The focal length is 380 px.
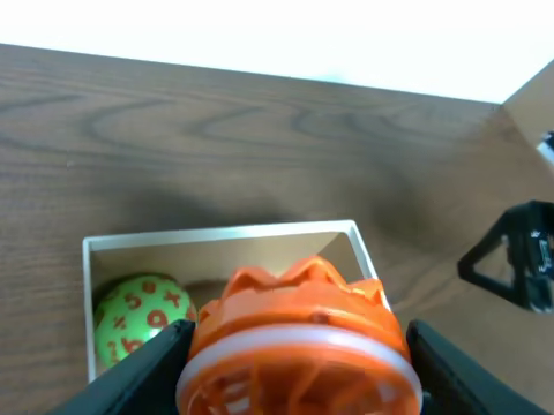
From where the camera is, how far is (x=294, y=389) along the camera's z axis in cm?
7.3

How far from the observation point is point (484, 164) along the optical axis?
0.620 m

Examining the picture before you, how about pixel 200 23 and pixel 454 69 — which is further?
pixel 454 69

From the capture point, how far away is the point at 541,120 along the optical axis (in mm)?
716

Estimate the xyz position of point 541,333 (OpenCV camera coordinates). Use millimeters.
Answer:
(336, 161, 456)

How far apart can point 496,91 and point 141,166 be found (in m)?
0.715

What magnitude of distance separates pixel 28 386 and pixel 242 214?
0.212 m

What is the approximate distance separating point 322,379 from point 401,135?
543 mm

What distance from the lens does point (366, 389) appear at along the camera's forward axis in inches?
2.86

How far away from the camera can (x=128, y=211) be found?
1.090 feet

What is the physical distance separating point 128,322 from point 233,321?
0.174m

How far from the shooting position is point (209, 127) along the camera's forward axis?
42.0 cm

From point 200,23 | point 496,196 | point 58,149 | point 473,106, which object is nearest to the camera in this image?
point 58,149

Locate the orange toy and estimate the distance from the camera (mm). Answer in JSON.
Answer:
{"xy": [297, 329], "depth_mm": 72}

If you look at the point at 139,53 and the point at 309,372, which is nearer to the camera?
the point at 309,372

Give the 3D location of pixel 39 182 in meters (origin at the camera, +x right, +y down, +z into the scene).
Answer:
(-0.195, -0.020, 0.316)

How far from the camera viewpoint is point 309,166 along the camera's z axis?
1.479 feet

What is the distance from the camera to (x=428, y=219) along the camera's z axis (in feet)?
1.593
